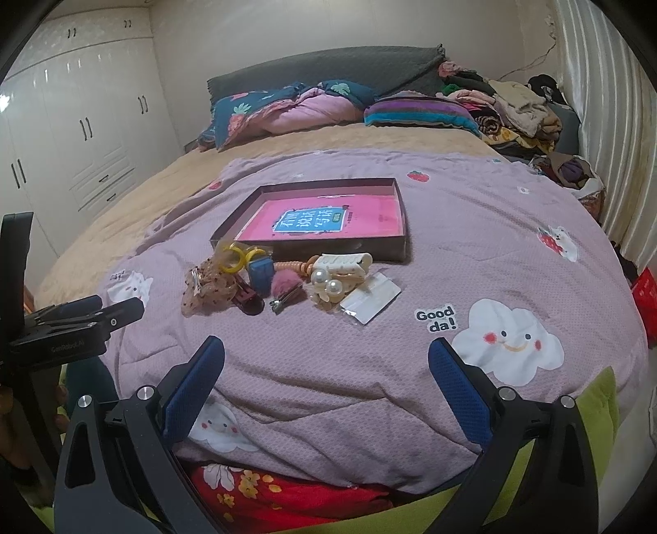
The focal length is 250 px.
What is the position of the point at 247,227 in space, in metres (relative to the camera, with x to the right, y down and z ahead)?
(-0.155, -0.083, 0.476)

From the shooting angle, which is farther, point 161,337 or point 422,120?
point 422,120

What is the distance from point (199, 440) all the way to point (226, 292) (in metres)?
0.204

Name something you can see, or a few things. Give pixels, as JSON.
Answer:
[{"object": "curtain", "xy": [608, 123]}]

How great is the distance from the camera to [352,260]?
295 mm

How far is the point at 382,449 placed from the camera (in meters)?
0.195

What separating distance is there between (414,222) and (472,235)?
0.102 meters

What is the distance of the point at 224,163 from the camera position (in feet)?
3.385

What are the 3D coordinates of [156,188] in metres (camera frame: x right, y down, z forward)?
(-0.839, -0.404, 0.993)

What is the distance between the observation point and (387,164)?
0.639 meters

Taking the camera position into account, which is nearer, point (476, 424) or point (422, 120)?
point (476, 424)

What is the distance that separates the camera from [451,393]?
0.089 meters

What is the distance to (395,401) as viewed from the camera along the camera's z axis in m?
0.208

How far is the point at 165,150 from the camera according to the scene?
2223mm

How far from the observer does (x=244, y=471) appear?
0.234 metres

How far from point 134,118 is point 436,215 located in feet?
9.573

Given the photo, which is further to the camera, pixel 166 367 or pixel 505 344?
pixel 166 367

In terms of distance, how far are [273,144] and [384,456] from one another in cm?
128.5
